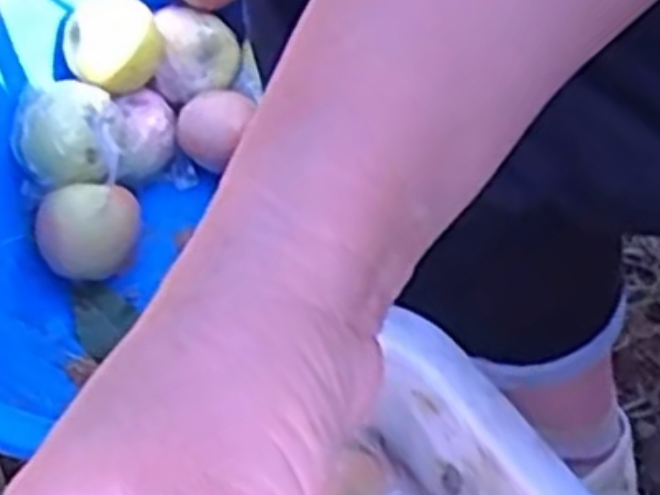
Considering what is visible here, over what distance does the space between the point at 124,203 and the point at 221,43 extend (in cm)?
16.1

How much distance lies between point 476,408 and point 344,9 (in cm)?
17.1

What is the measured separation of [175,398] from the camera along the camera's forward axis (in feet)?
0.704

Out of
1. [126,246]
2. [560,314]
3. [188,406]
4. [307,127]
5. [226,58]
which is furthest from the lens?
[226,58]

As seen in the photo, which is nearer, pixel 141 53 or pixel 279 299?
pixel 279 299

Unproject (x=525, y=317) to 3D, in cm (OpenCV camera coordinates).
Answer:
(9.0, 3.2, 50.7)

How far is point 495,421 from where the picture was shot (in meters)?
0.379

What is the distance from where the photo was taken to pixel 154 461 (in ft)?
0.689

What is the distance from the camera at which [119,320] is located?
0.742 meters

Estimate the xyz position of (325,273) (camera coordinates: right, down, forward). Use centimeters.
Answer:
(-0.1, 0.5, 23.2)

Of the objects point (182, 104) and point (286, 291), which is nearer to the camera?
point (286, 291)

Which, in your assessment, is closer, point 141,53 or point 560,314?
point 560,314

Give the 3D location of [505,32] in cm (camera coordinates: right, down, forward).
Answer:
(4.2, -5.2, 26.2)

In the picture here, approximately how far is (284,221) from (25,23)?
565 mm

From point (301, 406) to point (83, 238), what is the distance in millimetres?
519

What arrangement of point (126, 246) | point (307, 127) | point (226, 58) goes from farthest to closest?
point (226, 58) > point (126, 246) > point (307, 127)

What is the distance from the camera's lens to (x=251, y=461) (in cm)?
20.9

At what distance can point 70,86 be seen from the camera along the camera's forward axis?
2.434 ft

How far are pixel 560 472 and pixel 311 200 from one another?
17.5 centimetres

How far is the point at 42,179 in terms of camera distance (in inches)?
29.11

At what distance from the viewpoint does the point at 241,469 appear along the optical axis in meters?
0.208

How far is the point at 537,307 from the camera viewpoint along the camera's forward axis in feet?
1.666

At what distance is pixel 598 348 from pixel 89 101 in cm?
39.3
